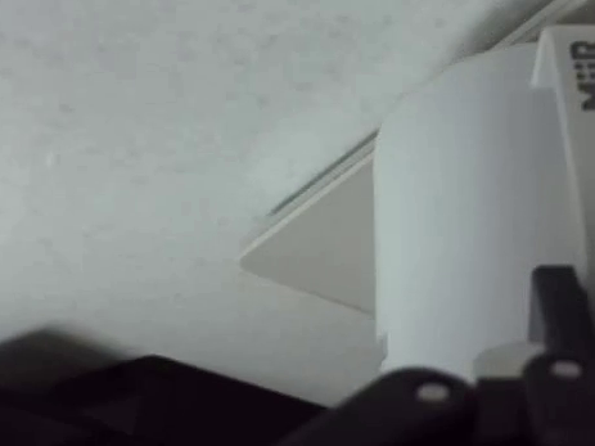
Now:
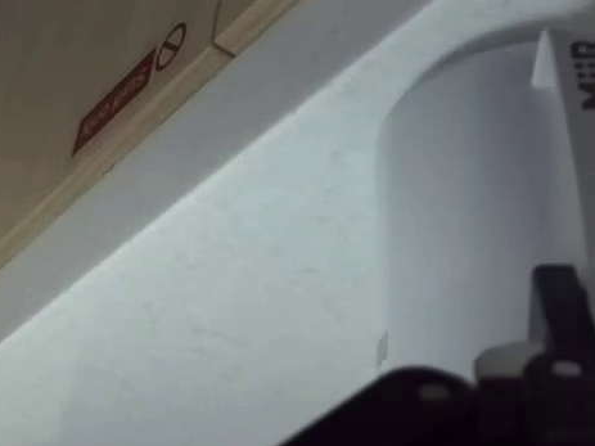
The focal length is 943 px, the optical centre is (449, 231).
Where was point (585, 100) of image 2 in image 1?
moved
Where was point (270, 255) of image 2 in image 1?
out of view
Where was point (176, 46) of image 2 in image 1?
out of view
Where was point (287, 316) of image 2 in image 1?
[97, 2]
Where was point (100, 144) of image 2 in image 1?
out of view
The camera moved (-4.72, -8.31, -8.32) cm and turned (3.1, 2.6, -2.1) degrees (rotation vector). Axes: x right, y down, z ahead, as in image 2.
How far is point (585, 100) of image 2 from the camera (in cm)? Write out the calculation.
In image 1: it moved, so can't triangulate
Estimated depth ≈ 18.9 cm
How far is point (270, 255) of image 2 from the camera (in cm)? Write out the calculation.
In image 1: out of view, so can't triangulate
Estimated depth ≈ 30.7 cm
